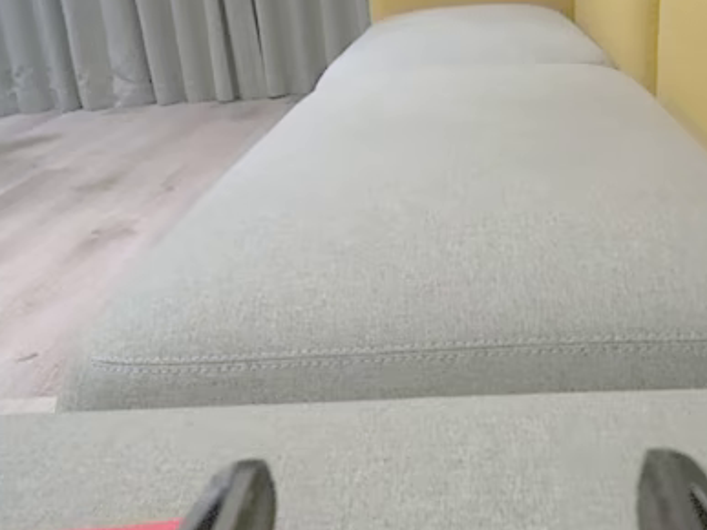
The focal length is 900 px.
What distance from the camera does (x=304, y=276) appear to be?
0.633m

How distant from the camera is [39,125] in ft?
11.641

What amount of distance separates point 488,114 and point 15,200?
172.5 centimetres

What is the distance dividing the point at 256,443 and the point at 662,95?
1.208 m

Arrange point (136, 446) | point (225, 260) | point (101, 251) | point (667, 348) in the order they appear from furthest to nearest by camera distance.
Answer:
point (101, 251), point (225, 260), point (667, 348), point (136, 446)

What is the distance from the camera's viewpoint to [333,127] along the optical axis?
1.084m

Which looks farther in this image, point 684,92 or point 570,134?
point 684,92

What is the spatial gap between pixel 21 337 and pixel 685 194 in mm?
1165

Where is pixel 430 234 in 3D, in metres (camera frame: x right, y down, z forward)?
(0.056, -0.021, 0.664)

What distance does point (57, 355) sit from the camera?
4.759 ft

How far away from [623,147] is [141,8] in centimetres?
305.4

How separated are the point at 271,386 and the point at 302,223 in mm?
187

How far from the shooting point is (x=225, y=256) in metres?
0.681

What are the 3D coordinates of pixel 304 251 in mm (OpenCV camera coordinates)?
(-34, -8, 663)

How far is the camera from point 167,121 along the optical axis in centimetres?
333.5

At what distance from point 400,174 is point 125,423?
445mm

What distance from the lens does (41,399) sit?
1.310 metres

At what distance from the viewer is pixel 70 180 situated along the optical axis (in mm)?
2613

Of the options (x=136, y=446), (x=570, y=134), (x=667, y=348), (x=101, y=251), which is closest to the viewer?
(x=136, y=446)

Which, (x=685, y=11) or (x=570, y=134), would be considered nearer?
(x=570, y=134)

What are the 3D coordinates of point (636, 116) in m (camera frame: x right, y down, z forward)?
(0.323, -0.168, 1.041)

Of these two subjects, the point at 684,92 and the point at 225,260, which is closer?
the point at 225,260

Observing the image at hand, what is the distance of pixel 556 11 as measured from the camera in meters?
2.411
